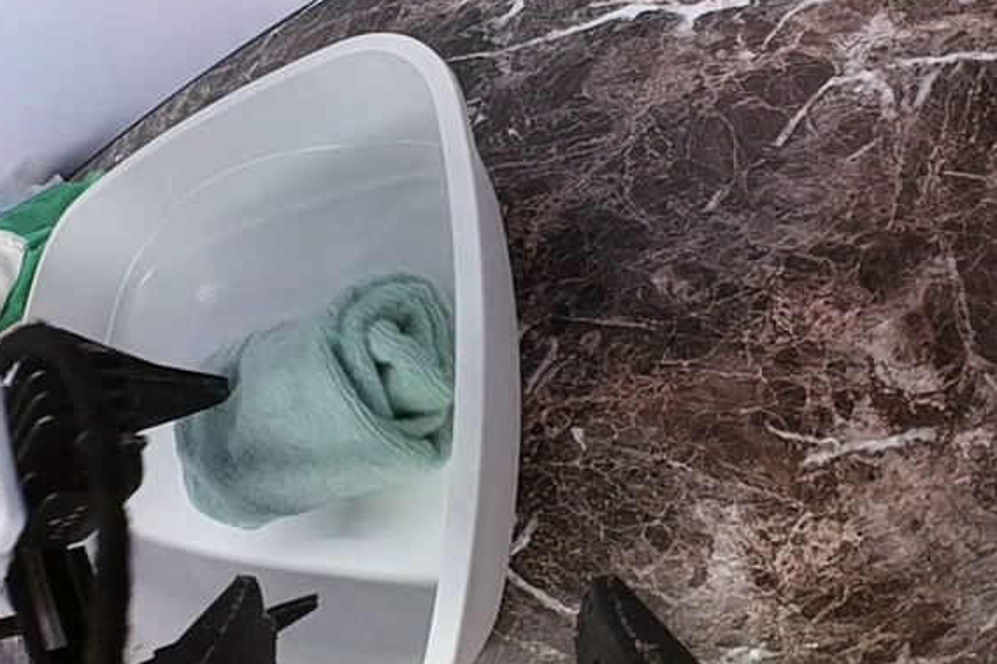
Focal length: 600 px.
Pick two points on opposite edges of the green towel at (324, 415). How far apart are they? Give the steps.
True size ≈ 6.8 cm
Opposite edges: (293, 322), (351, 495)
Apparent size = √((351 - 293)² + (495 - 322)²) = 182 px
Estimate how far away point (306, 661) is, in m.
0.245
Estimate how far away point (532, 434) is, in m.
0.225
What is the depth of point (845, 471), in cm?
15.7
